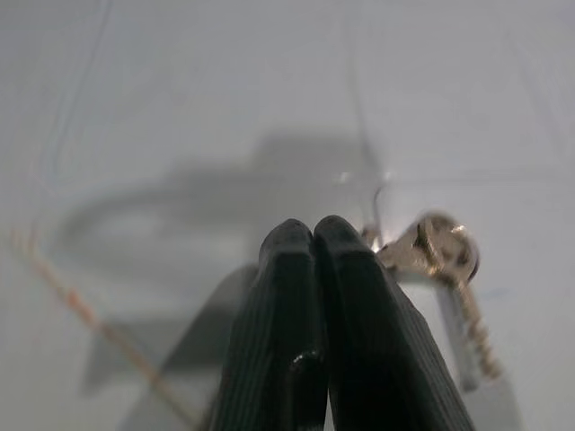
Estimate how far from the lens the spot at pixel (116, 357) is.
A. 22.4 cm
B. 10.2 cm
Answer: B.
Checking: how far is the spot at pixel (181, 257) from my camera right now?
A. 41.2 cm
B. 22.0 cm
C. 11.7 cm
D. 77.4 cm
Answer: C.
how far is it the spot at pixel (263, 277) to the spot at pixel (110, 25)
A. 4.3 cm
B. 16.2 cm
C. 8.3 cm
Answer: B.
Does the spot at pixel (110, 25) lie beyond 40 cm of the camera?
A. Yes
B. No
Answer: B.
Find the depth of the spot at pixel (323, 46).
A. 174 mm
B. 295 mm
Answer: A.
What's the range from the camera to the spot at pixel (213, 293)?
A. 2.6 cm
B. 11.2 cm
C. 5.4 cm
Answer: B.
